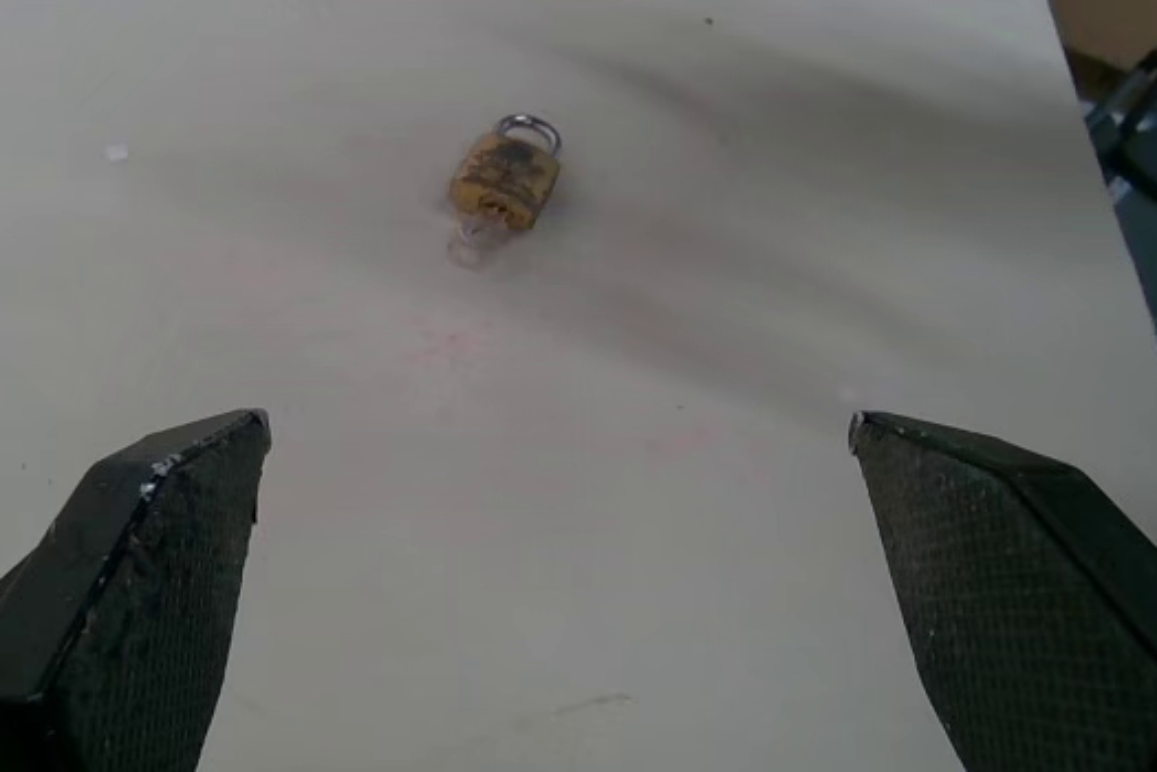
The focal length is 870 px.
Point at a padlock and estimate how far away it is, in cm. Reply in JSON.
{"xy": [507, 177], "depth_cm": 20.9}
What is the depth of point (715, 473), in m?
0.174
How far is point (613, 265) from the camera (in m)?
0.207
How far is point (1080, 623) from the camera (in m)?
0.064
